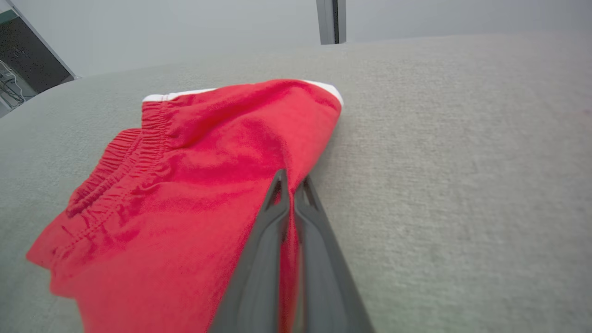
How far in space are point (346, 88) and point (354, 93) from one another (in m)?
0.01

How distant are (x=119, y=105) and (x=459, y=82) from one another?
37.4cm

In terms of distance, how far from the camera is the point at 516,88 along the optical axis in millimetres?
169

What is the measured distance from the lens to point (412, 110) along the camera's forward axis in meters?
0.17

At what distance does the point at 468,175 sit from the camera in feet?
0.41

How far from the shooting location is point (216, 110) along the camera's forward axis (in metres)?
0.15

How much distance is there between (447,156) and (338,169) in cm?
6.6

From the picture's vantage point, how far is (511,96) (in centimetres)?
16.3

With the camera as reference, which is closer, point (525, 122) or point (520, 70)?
point (525, 122)

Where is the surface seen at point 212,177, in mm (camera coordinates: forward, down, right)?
(139, 8, -50)

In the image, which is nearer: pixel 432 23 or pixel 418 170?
pixel 418 170

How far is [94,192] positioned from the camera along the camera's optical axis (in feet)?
0.49

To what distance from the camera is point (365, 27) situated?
20.76 inches

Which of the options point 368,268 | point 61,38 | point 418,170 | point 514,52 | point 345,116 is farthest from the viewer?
point 61,38

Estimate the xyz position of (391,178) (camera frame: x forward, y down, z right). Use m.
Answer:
(0.133, 0.008, 0.057)

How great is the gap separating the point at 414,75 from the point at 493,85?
0.198 ft

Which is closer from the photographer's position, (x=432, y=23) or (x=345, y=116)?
(x=345, y=116)

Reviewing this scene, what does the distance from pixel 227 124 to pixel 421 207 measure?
0.410 ft

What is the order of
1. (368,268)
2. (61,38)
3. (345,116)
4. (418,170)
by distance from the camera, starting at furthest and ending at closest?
(61,38)
(345,116)
(418,170)
(368,268)

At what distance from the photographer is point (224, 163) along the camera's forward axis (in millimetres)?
136

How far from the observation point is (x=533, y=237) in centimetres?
10.0

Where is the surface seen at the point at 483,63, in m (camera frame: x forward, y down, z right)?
(0.201, -0.092, 0.172)

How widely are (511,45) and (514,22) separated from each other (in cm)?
37.1
